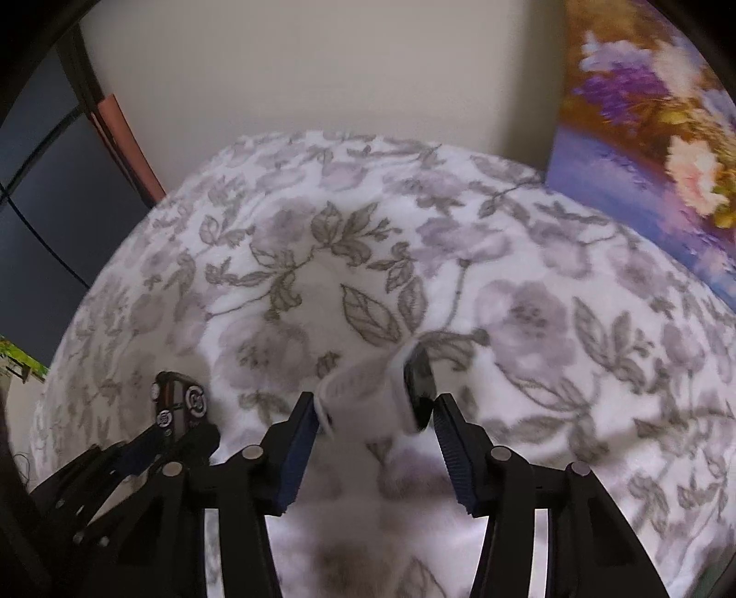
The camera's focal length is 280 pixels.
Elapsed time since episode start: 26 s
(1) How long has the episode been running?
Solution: It has been running for 26 s.
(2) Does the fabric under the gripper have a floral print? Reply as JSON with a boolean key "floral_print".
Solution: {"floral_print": true}
(3) depth check: pixel (176, 366) vs the spot seen at (382, 391), which is farther
Solution: Pixel (176, 366).
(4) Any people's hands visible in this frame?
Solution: No, there are no human hands in view.
(5) Say the depth of pixel (500, 180). In centimetres, please.
Solution: About 22.1 cm.
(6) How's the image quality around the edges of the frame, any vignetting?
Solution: Yes, the corners are dark, with the top ones cut off by a rounded black border.
(7) If you stretched a string from pixel (295, 350) straight to the spot seen at (382, 391), how long would it be, in centimetres?
Solution: About 7.7 cm.
